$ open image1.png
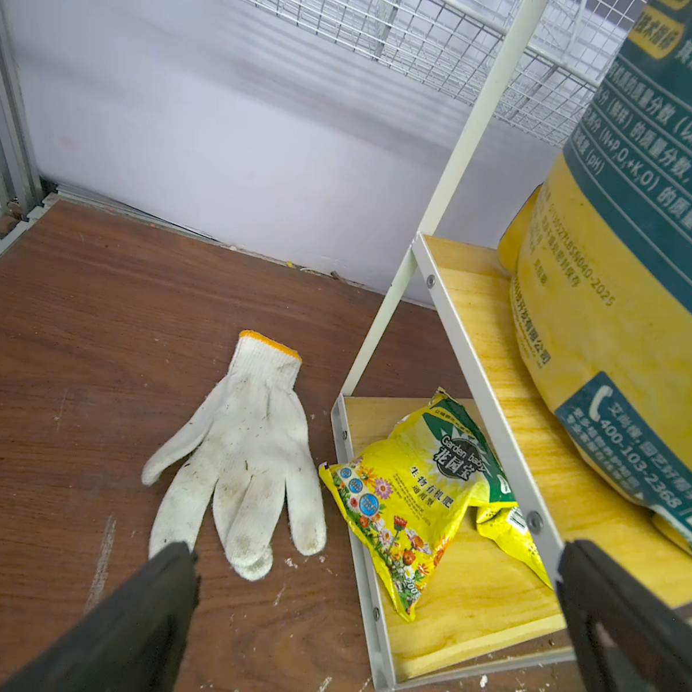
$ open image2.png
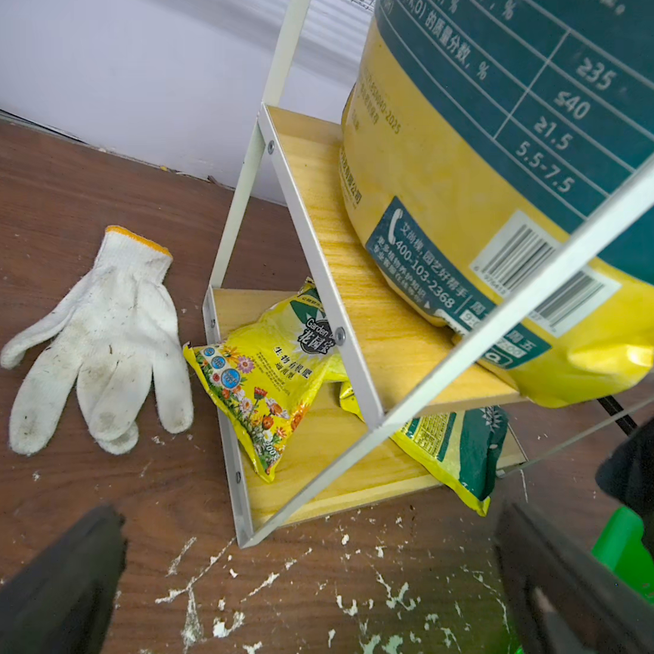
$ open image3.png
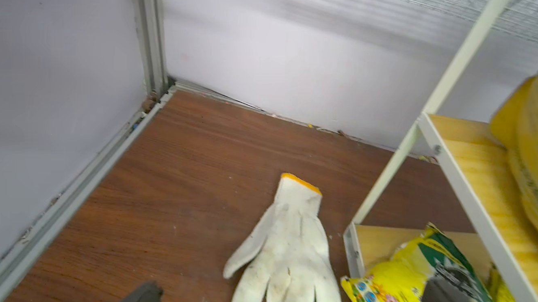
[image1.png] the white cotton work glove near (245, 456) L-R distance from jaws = 101 mm left
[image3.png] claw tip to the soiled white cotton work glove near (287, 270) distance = 229 mm
